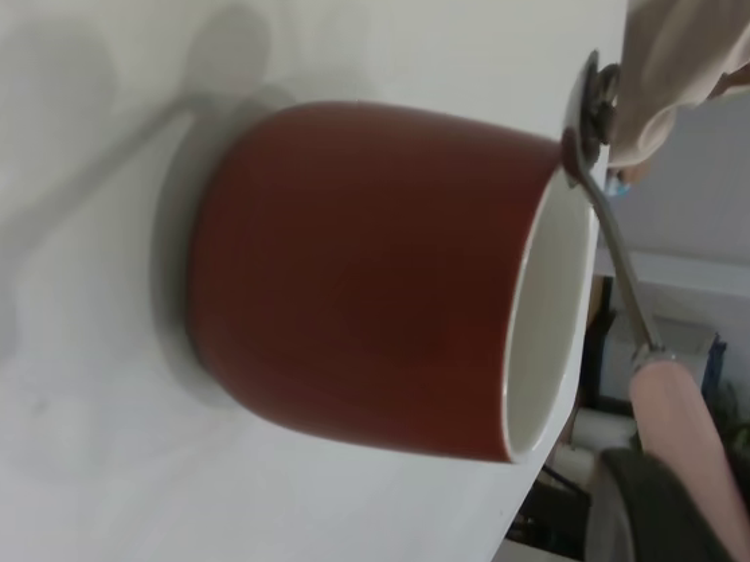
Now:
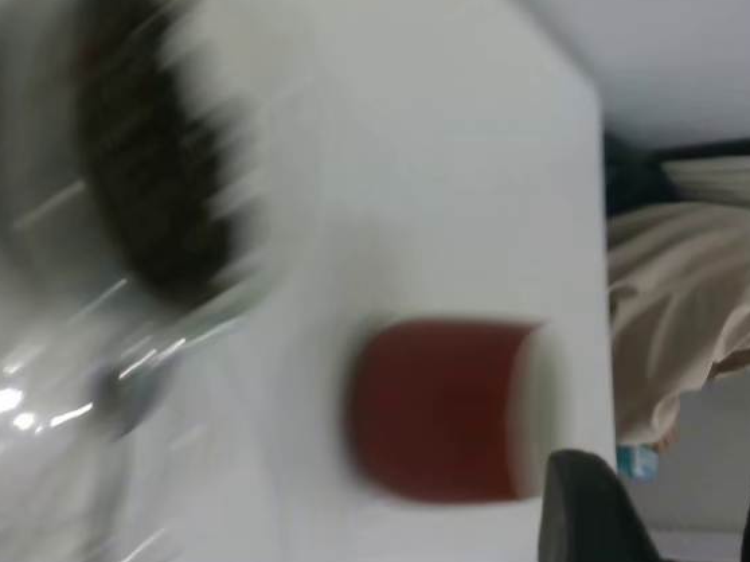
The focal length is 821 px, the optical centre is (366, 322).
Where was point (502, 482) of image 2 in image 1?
[475, 445]
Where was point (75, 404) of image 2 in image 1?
out of view
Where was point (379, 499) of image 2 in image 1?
hidden
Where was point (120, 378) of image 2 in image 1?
out of view
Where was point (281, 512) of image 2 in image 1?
[61, 485]
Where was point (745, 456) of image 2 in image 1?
[726, 179]
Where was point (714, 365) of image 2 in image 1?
[724, 76]
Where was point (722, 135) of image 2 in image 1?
out of view
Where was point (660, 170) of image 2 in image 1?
out of view
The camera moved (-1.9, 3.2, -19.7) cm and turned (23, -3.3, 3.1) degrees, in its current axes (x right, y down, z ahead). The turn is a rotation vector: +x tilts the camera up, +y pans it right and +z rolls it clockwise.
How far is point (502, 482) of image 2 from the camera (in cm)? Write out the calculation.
In image 1: (475, 445)
Lens distortion: small
Without the rotation = (475, 445) rotated by (-23, 3.3, -3.1) degrees = (563, 820)
Shift in y = 820 - 482 = 338 px
Pixels from centre = 820 - 322 = 498 px
Depth = (focal length · move down - pixels from centre · move ahead) / shift = (821 · 3.2 - 498 · (-19.7)) / 338 = (2627.2 - (-9810.6)) / 338 = 12437.8 / 338 = 36.8 cm
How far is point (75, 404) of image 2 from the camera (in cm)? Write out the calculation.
In image 1: out of view, so can't triangulate
Depth ≈ 26.6 cm
